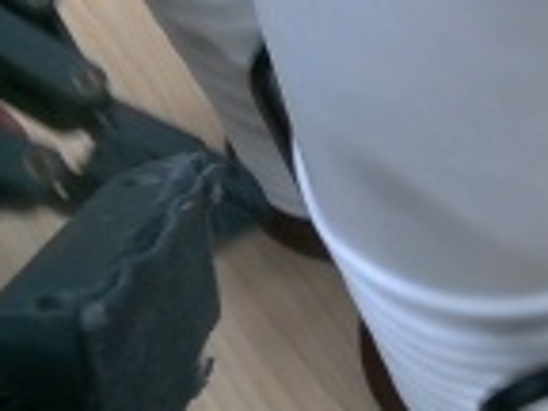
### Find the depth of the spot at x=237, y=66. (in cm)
23.0 cm.

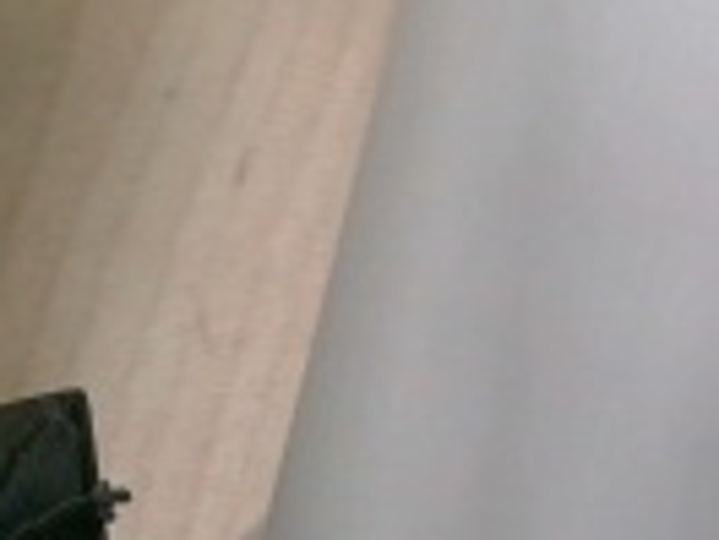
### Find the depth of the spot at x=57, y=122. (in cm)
19.3 cm.

